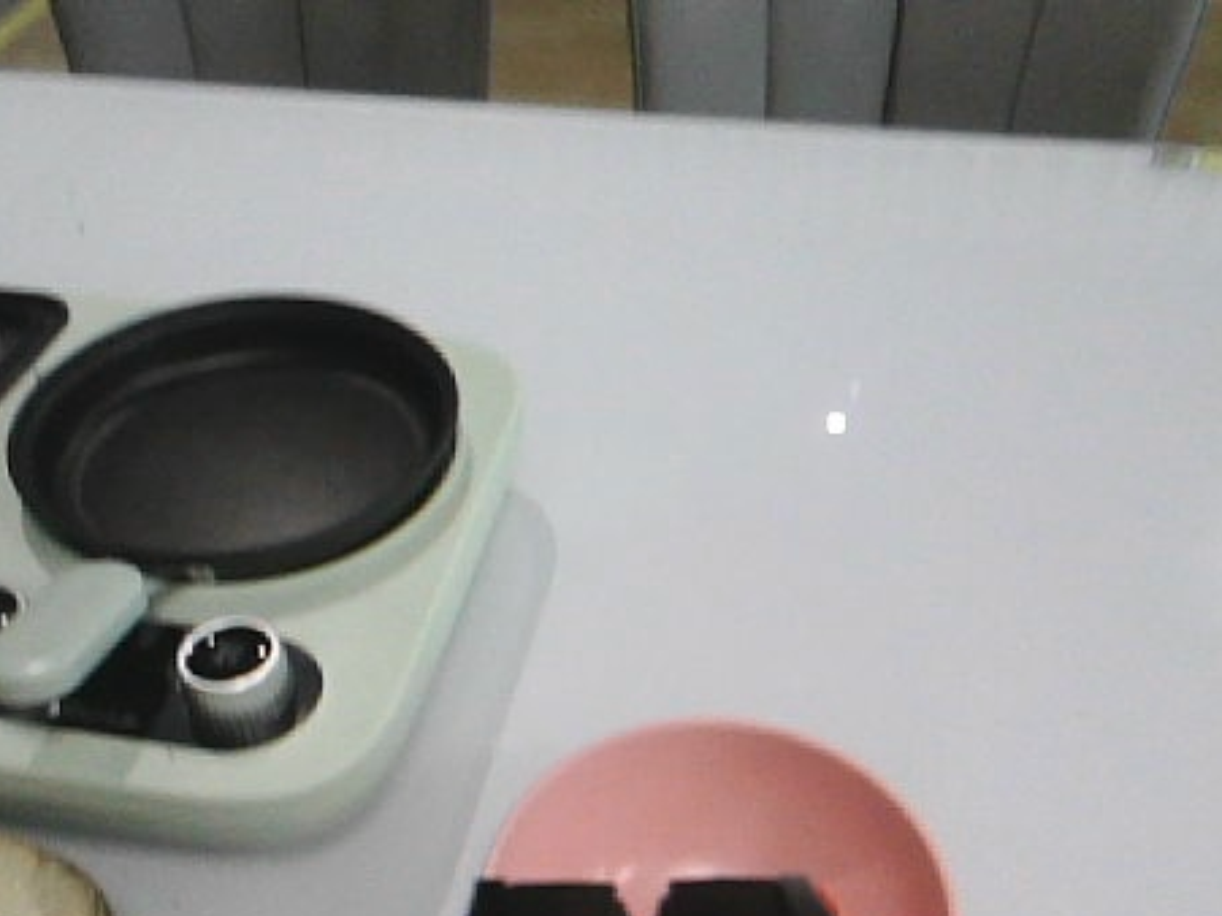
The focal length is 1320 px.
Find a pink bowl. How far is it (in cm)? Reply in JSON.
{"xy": [659, 806], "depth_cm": 42.7}
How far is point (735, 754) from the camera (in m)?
0.424
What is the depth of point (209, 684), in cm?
41.2
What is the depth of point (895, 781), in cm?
47.9
